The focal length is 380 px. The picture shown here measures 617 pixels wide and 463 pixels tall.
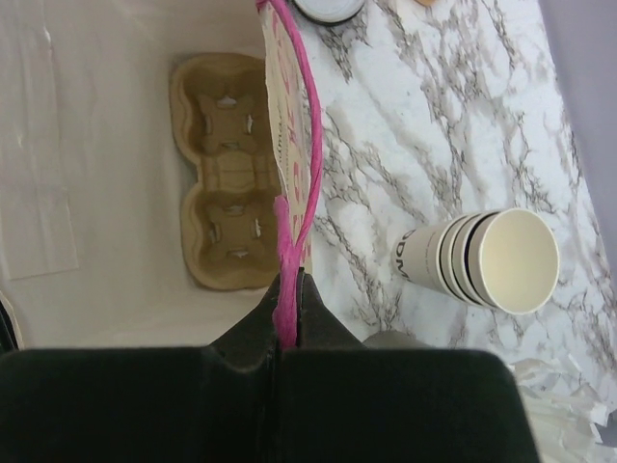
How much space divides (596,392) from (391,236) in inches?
15.93

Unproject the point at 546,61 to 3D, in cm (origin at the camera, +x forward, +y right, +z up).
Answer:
(53.9, 33.9, 24.8)

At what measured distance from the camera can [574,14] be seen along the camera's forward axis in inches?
20.08

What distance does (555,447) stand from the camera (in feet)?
0.933

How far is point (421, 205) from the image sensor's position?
0.473 meters

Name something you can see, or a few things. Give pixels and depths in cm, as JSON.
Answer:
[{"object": "moulded cardboard carrier", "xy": [227, 173], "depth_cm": 34.2}]

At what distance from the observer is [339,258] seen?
440 mm

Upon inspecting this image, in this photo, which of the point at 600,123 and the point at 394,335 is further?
the point at 600,123

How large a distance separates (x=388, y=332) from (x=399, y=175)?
0.626ft

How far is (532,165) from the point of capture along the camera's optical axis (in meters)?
0.527

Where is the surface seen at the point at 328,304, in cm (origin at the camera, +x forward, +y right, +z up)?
(43.5, 2.0, -8.1)

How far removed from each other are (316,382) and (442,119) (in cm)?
51.0

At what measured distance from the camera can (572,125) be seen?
552mm

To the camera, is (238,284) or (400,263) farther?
(400,263)

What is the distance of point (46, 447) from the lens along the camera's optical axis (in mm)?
29

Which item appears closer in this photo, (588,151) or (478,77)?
(478,77)

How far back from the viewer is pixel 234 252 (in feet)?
1.163

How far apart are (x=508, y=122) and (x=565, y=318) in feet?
0.952
